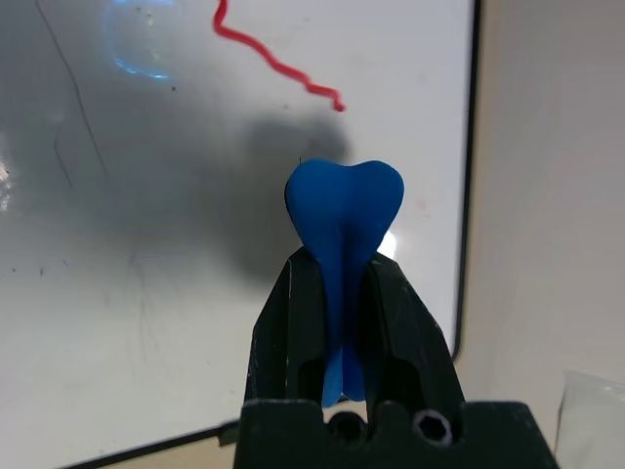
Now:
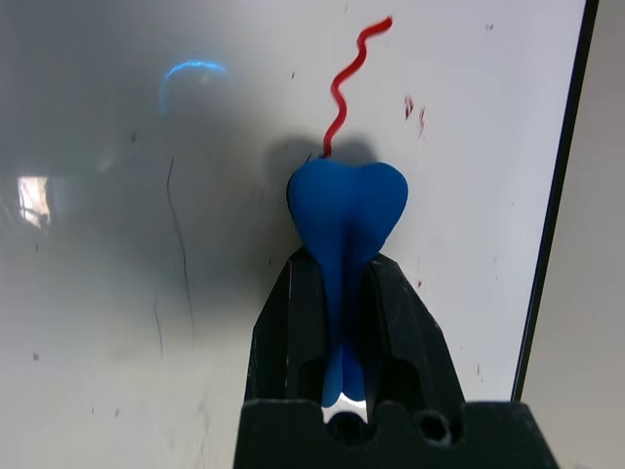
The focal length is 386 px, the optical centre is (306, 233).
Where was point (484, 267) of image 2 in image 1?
[405, 95]
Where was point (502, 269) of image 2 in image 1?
[425, 97]
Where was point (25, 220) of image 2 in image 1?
out of view
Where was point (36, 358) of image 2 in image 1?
out of view
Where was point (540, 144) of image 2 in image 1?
out of view
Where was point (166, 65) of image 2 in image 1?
out of view
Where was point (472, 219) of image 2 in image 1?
[383, 39]
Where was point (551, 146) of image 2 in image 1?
out of view
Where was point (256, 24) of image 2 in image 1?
out of view
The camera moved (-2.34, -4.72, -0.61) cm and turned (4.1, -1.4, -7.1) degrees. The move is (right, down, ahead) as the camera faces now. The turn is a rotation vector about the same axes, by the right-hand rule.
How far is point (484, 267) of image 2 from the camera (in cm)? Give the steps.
Same point in image 1: (405, 95)
Lens distortion: small
Without the rotation = (405, 95) rotated by (-4.1, 1.4, 7.1) degrees = (427, 138)
Disparity in y = 138 - 267 = -129 px
Pixels from centre = 138 - 233 = -95 px
Depth = (focal length × move down - pixels from centre × move ahead) / disparity = (386 × (-4.72) - (-95) × (-0.61)) / (-129) = (-1821.92 - 57.95) / (-129) = -1879.87 / (-129) = 14.6 cm
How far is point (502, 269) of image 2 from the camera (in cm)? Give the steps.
Same point in image 1: (425, 97)
Lens distortion: small
Without the rotation = (425, 97) rotated by (-4.1, 1.4, 7.1) degrees = (447, 142)
Disparity in y = 142 - 269 = -127 px
Pixels from centre = 142 - 233 = -91 px
Depth = (focal length × move down - pixels from centre × move ahead) / disparity = (386 × (-4.72) - (-91) × (-0.61)) / (-127) = (-1821.92 - 55.51) / (-127) = -1877.43 / (-127) = 14.8 cm
